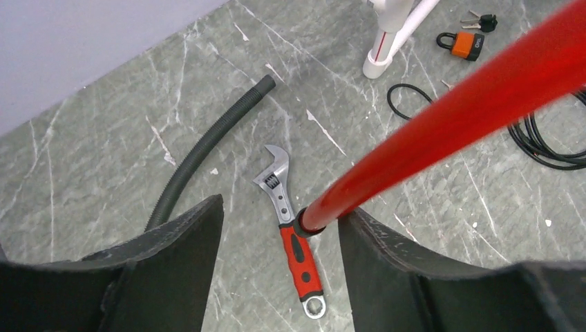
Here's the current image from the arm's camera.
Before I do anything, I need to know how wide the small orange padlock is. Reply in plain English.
The width across the small orange padlock works out to 42 millimeters.
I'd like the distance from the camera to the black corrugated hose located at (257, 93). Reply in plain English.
The picture puts the black corrugated hose located at (257, 93) at a depth of 486 millimeters.
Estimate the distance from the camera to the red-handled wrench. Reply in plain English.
The depth at the red-handled wrench is 450 millimeters.
